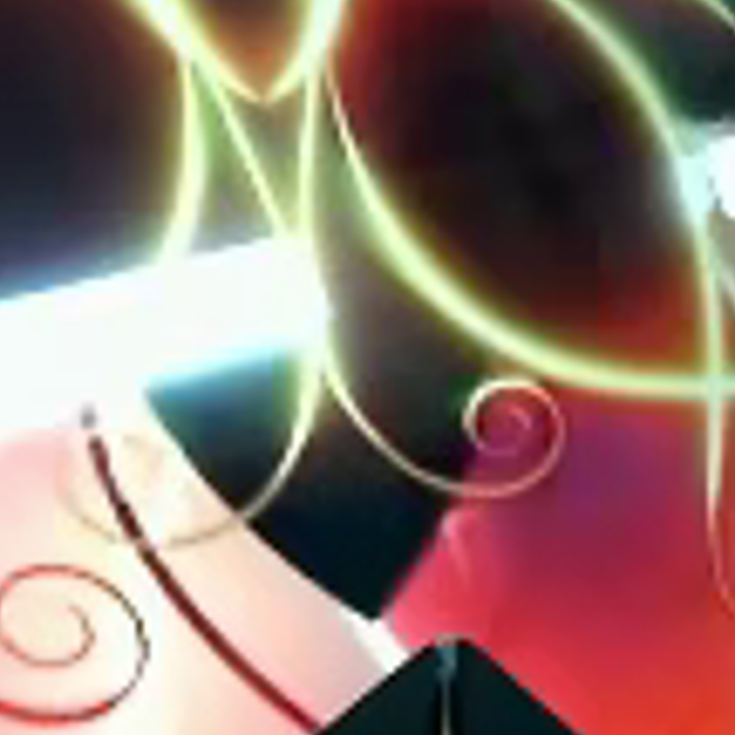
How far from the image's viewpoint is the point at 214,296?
0.516 metres

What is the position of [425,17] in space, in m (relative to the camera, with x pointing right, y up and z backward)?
(0.021, 0.124, -0.584)

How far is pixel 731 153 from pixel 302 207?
0.200 meters

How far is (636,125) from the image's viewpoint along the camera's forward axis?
2.051 ft

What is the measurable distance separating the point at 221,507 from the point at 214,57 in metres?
0.146

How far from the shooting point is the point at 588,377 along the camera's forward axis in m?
0.586

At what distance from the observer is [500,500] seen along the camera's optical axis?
55.7 cm

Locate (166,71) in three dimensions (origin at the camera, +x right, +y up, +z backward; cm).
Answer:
(-6.3, 9.3, -52.4)

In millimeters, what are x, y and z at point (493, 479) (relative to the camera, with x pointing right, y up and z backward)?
(43, -38, -556)

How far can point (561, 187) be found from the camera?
599mm

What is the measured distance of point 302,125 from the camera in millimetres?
547

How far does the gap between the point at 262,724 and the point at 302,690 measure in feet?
0.057

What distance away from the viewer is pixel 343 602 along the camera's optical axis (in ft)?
1.701

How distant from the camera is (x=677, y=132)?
635mm

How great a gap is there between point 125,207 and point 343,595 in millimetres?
139

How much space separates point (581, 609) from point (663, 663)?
0.041 meters

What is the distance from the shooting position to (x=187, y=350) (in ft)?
1.666

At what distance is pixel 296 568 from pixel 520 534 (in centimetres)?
8.8
